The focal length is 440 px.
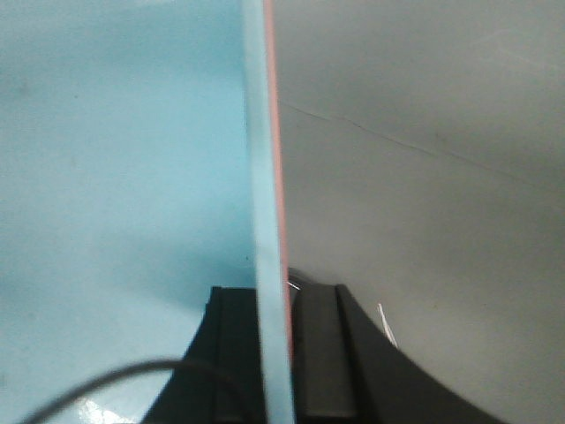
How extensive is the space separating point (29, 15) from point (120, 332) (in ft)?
0.438

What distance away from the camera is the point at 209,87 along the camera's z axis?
0.169 meters

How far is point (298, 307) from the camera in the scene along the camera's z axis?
0.334 feet

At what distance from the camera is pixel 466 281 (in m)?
1.068

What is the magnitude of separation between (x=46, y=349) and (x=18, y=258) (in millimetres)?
38

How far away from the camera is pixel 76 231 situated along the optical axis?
172 millimetres

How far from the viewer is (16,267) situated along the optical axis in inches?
6.87

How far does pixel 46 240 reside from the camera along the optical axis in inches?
6.83

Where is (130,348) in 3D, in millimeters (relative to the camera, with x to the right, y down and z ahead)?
(-57, 57, 167)

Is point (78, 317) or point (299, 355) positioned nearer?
point (299, 355)

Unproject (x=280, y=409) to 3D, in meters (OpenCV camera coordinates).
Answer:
(0.000, 0.037, 0.076)

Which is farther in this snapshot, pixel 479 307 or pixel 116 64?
pixel 479 307

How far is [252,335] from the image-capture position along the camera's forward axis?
0.300 ft

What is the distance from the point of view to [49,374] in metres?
0.168

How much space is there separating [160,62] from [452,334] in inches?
42.55

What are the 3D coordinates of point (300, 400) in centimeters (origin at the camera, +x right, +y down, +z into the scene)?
(0.4, 3.7, 7.9)

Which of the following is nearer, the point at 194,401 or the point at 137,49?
the point at 194,401

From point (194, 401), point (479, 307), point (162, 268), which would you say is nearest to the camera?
point (194, 401)

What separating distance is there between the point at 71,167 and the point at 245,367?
12.7cm

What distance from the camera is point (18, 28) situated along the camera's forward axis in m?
0.180

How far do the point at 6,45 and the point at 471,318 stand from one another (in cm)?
110.9

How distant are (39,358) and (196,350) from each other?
0.117 metres

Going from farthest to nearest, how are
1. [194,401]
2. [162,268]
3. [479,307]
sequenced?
[479,307] > [162,268] > [194,401]
